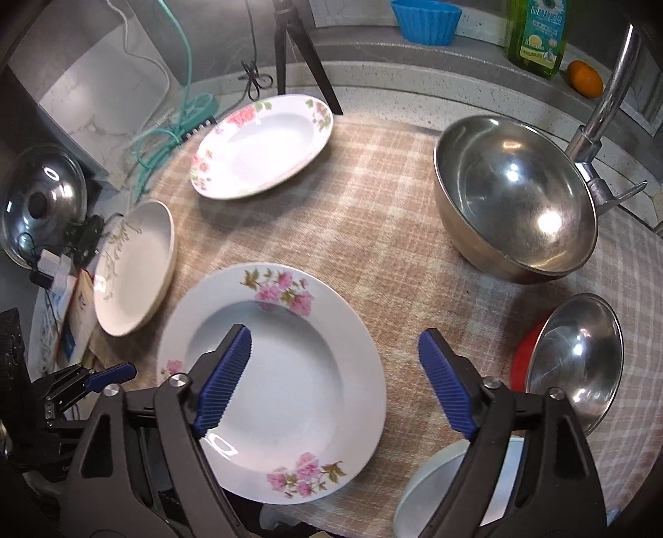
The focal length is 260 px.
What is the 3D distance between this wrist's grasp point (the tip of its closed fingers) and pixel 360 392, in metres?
0.059

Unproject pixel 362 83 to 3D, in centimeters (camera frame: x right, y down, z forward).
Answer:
(5.0, -30.2, 35.4)

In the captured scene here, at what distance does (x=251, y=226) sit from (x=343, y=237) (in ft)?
0.312

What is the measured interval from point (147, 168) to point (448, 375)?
540 mm

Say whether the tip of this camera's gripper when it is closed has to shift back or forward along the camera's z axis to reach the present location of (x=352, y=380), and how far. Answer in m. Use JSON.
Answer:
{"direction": "forward", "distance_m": 0.031}

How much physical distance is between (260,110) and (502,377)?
0.406 m

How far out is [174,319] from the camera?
19.8 cm

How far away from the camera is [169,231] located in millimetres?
258

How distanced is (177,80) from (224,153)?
0.444 meters

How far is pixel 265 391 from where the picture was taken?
0.583 ft

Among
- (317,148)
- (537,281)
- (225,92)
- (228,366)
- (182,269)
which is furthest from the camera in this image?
(225,92)

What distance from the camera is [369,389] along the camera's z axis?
15.3 cm

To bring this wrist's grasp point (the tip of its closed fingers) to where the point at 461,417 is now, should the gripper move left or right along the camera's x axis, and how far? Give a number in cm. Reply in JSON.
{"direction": "right", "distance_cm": 4.0}

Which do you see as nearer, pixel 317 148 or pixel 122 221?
pixel 317 148

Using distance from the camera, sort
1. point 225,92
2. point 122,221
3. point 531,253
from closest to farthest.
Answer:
point 531,253 → point 122,221 → point 225,92

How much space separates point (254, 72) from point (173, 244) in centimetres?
29.3

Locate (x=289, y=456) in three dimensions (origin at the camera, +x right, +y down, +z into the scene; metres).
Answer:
(-0.033, 0.147, 0.149)

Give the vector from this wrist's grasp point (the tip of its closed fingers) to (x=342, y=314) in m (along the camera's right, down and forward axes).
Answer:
(0.005, 0.000, 0.045)

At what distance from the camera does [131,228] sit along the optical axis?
28.4cm

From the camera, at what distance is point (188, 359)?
18.8 centimetres

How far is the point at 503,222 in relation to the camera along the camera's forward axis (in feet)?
0.560

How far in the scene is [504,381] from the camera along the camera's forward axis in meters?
0.155

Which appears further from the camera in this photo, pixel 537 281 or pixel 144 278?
pixel 144 278

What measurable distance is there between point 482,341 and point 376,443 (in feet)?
0.368

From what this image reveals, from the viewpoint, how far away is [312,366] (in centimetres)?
17.9

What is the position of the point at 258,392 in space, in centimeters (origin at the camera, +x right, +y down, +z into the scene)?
(-5.9, 10.4, 17.8)

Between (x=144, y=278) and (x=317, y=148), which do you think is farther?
(x=144, y=278)
